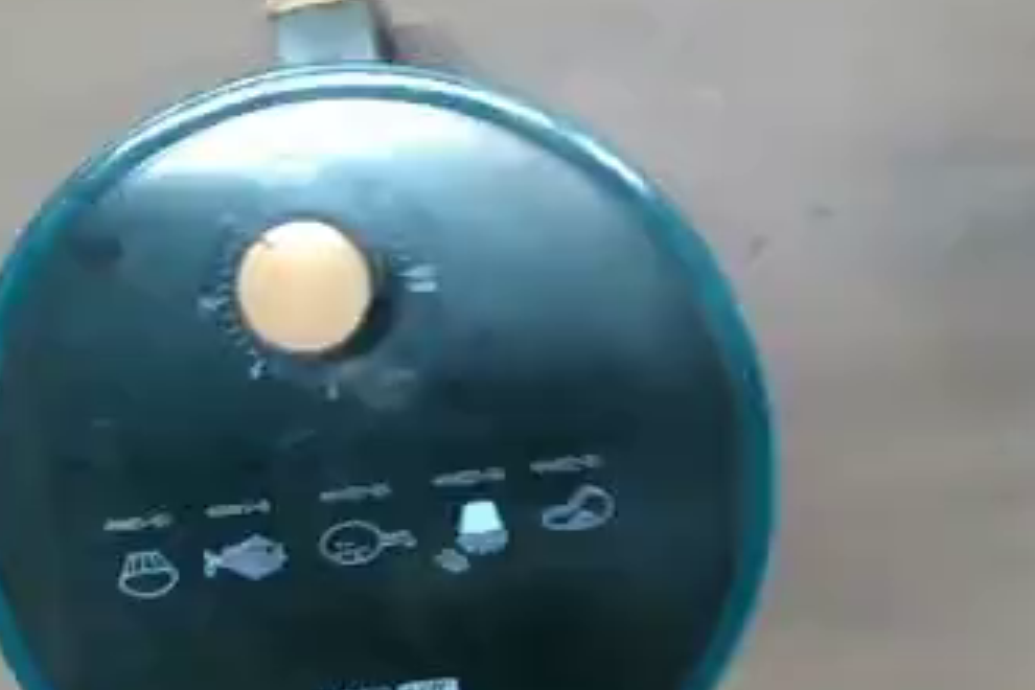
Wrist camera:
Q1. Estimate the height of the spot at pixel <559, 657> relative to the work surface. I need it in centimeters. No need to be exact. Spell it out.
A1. Twenty-six centimetres

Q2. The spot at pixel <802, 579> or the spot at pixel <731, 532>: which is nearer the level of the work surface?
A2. The spot at pixel <802, 579>

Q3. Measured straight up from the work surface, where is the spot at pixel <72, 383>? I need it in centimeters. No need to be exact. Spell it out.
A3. Twenty-six centimetres

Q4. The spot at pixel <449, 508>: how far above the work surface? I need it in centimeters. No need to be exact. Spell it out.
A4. Twenty-six centimetres

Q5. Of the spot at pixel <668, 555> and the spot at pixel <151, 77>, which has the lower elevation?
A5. The spot at pixel <151, 77>

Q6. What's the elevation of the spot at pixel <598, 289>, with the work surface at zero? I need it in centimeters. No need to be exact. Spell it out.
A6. Twenty-six centimetres

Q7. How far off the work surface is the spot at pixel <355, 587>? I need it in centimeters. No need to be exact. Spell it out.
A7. Twenty-six centimetres

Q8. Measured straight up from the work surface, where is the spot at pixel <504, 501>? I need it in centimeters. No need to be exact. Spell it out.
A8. Twenty-six centimetres

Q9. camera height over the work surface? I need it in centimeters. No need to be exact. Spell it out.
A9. Fifty-six centimetres

